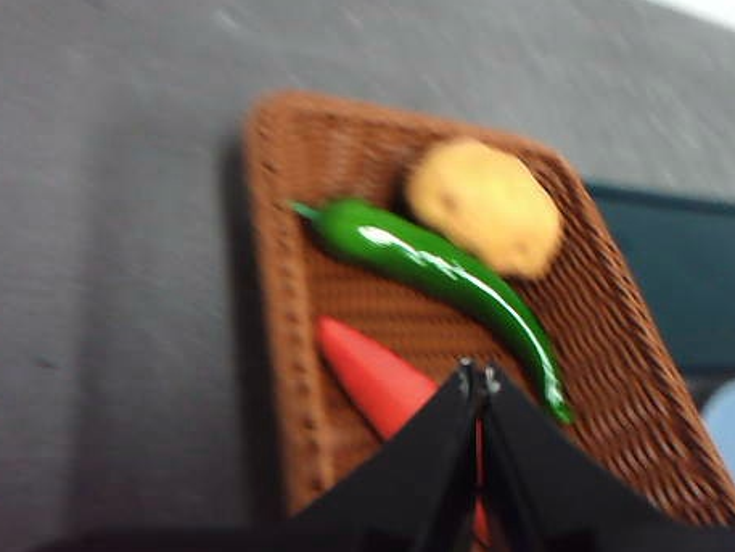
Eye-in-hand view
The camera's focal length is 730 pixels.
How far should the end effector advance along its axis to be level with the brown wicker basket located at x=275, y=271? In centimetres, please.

14.3 centimetres

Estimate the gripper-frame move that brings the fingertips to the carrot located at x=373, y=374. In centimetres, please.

left by 4.4 centimetres, down by 8.8 centimetres, forward by 15.2 centimetres

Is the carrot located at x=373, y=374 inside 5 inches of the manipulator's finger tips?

no

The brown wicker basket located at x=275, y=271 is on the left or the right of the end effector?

left

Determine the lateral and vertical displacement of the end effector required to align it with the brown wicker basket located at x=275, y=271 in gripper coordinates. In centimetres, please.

left by 7.8 centimetres, down by 3.8 centimetres

